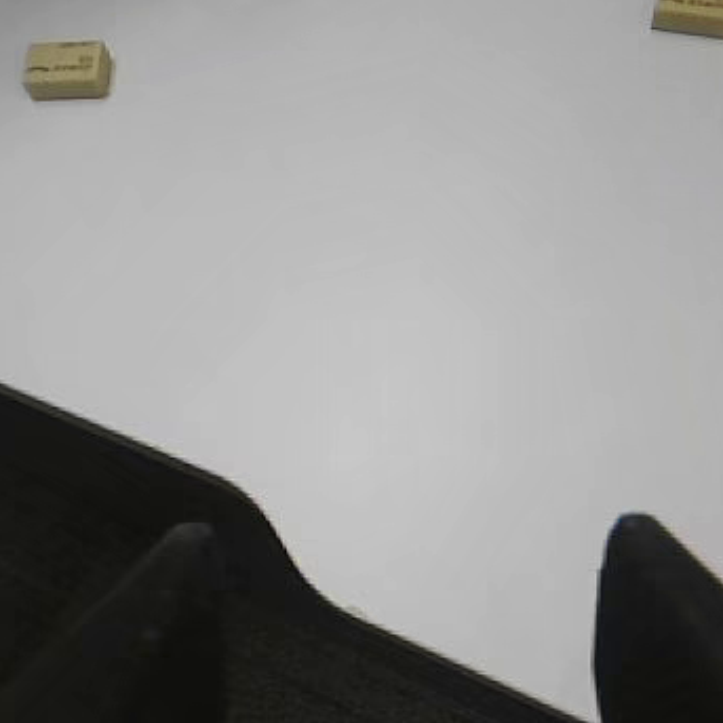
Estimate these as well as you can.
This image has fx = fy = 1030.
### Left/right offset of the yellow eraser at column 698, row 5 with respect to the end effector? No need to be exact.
Right: 0.12 m.

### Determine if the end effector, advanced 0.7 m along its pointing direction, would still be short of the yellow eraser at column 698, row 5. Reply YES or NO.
NO.

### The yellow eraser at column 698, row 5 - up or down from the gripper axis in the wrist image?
Up.

